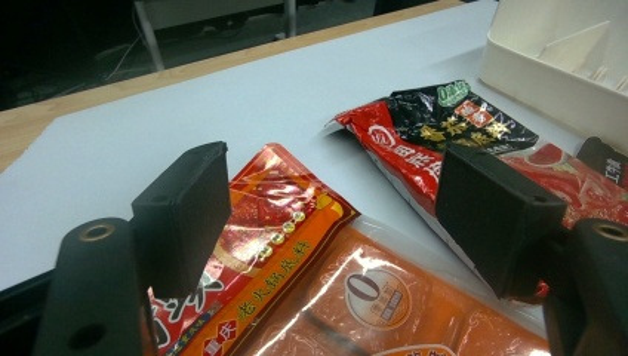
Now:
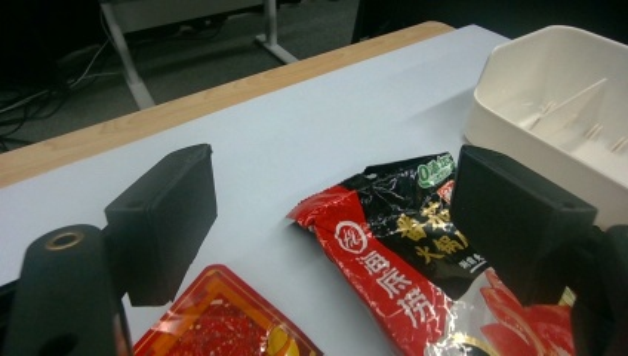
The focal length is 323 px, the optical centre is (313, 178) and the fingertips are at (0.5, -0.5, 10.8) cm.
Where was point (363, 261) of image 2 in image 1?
[393, 151]
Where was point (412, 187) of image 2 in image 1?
[433, 105]
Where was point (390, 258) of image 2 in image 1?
[415, 148]
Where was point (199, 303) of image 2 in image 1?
[260, 172]
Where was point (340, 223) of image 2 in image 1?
[372, 126]
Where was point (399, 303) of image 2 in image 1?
[424, 169]
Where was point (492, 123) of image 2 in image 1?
[504, 58]
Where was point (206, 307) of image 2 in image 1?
[265, 175]
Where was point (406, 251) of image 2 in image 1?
[429, 145]
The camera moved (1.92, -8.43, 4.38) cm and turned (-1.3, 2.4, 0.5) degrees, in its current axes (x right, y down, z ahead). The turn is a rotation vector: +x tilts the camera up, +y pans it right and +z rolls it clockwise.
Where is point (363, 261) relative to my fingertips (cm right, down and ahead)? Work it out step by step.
Same point in image 1: (393, 151)
Lens distortion: small
Without the rotation = (393, 151) rotated by (1.3, -2.4, -0.5) degrees = (379, 143)
Shift in y = 143 - 261 = -118 px
Pixels from centre = 143 - 178 = -35 px
Depth = (focal length · move down - pixels from centre · move ahead) / shift = (323 · (-8.43) - (-35) · 4.38) / (-118) = (-2722.89 - (-153.3)) / (-118) = -2569.59 / (-118) = 21.8 cm
Right of the camera = (x - centre x) · depth / focal length = (363 - 313) · 21.8 / 323 = 3.4 cm
Down from the camera = (y - centre y) · depth / focal length = (261 - 178) · 21.8 / 323 = 5.6 cm
Offset = (right, down, depth) - fingertips = (3.4, 5.6, 21.8) - (0.5, -0.5, 10.8) = (2.9, 6.1, 11.0) cm
Is that point where the fingertips would close? no
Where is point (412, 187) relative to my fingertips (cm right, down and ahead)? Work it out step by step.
Same point in image 1: (433, 105)
Lens distortion: small
Without the rotation = (433, 105) rotated by (1.3, -2.4, -0.5) degrees = (418, 97)
Shift in y = 97 - 187 = -90 px
Pixels from centre = 97 - 178 = -81 px
Depth = (focal length · move down - pixels from centre · move ahead) / shift = (323 · (-8.43) - (-81) · 4.38) / (-90) = (-2722.89 - (-354.78)) / (-90) = -2368.11 / (-90) = 26.3 cm
Right of the camera = (x - centre x) · depth / focal length = (412 - 313) · 26.3 / 323 = 8.1 cm
Down from the camera = (y - centre y) · depth / focal length = (187 - 178) · 26.3 / 323 = 0.7 cm
Offset = (right, down, depth) - fingertips = (8.1, 0.7, 26.3) - (0.5, -0.5, 10.8) = (7.6, 1.2, 15.5) cm
Is that point where the fingertips would close? no
